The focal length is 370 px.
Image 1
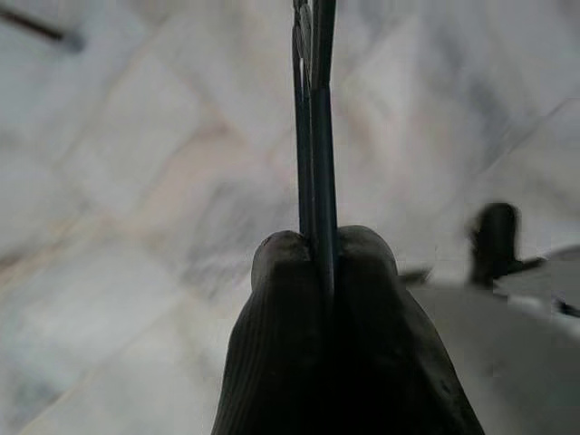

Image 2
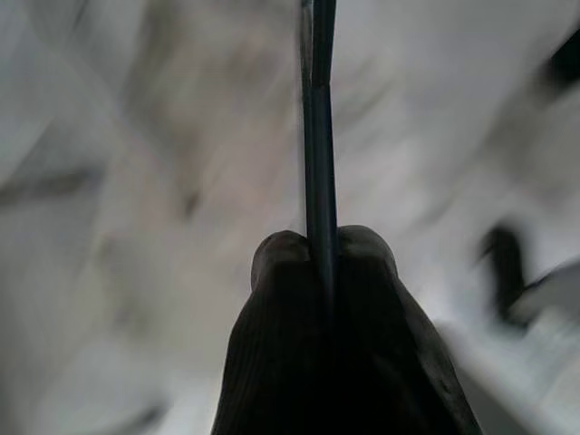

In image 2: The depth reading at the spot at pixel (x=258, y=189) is 28 inches.
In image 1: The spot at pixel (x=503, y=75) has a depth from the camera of 24 inches.
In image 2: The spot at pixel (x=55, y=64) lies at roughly 33 inches from the camera.
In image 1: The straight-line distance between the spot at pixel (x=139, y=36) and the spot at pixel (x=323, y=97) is 26 inches.
